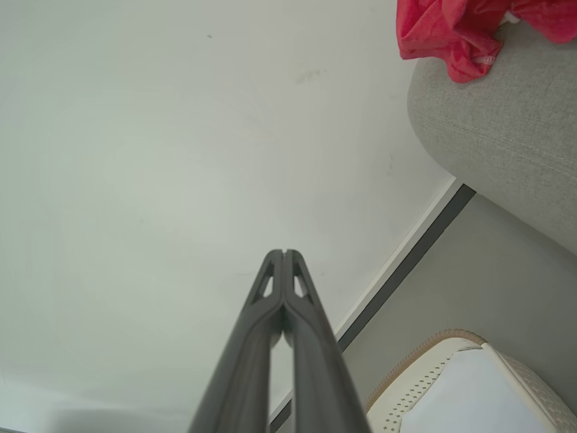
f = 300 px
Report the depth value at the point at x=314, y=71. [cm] 50.8
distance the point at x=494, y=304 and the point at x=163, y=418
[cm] 102.6
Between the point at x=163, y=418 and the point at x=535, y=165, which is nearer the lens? point at x=535, y=165
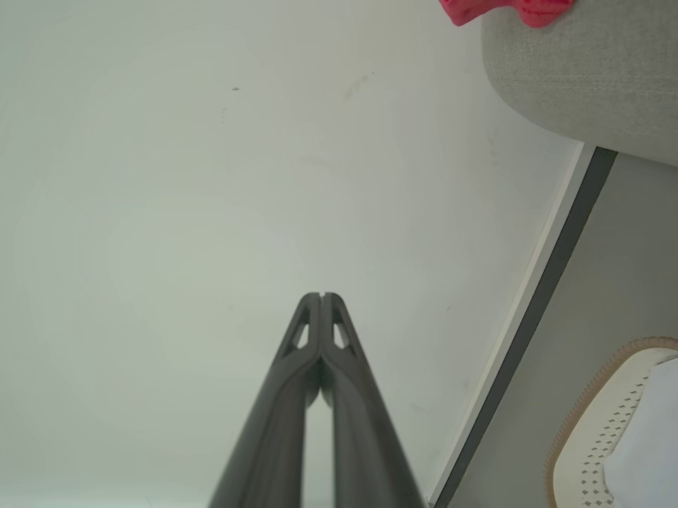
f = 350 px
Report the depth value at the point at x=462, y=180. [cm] 56.9
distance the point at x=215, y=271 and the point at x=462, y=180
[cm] 44.5
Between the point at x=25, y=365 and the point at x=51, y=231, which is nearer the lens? point at x=51, y=231
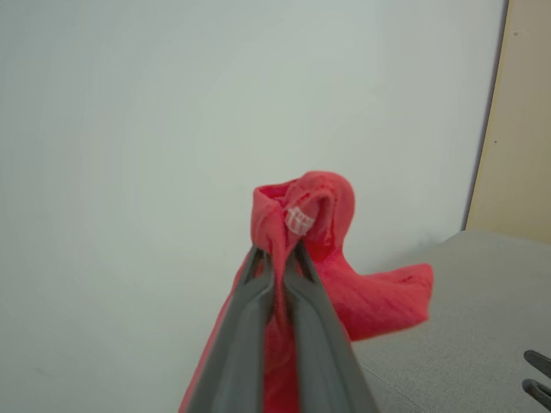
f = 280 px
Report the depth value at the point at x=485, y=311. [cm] 59.0
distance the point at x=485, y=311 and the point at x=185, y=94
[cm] 74.7
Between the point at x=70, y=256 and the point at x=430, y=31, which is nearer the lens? point at x=70, y=256
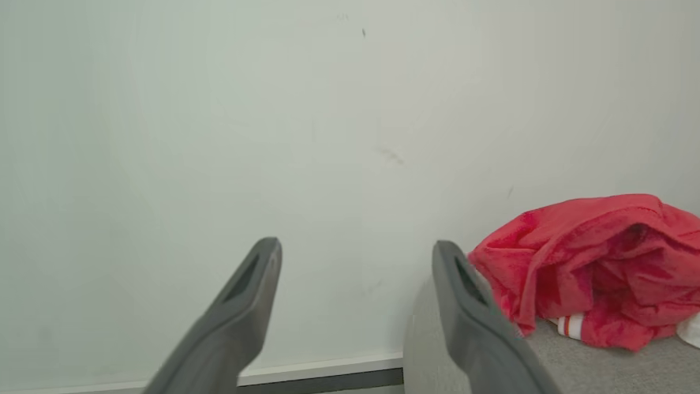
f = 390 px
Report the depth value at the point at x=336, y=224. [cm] 59.1
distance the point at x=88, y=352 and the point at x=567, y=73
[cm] 90.4
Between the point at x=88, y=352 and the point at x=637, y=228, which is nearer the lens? point at x=637, y=228
